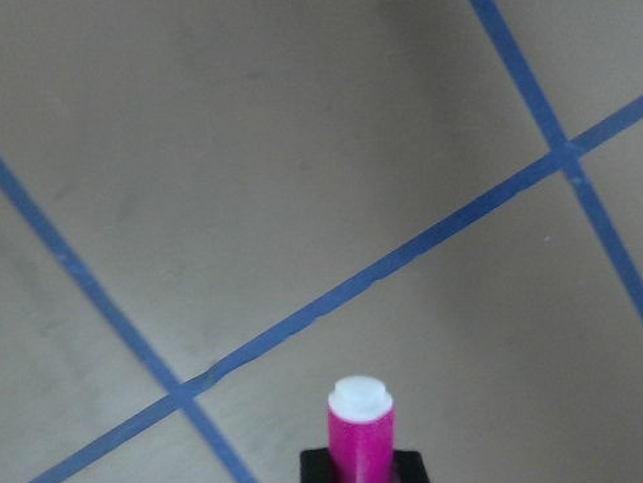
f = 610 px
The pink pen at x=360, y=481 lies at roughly 14 cm from the camera.
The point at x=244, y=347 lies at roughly 32 cm from the camera.
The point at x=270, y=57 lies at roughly 30 cm from the camera.
